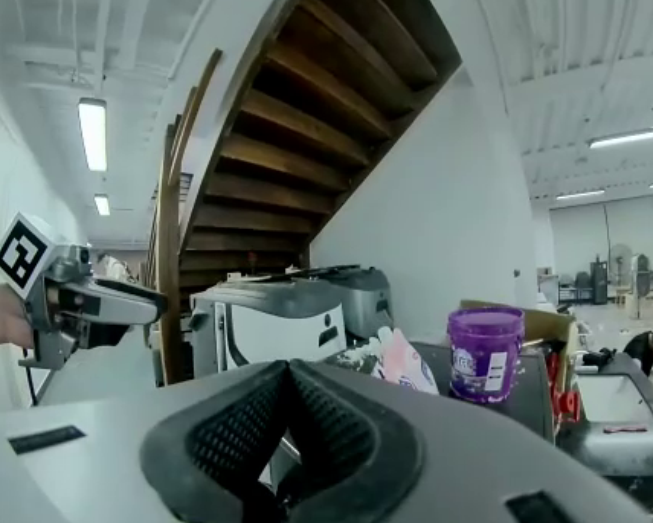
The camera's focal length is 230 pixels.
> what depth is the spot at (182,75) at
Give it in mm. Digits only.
981
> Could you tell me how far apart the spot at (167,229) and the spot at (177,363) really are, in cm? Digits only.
100.3
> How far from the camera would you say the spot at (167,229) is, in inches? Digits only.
54.9
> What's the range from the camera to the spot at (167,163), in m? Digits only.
1.388
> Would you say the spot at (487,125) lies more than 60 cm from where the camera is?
yes
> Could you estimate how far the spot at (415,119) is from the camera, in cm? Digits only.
151.2
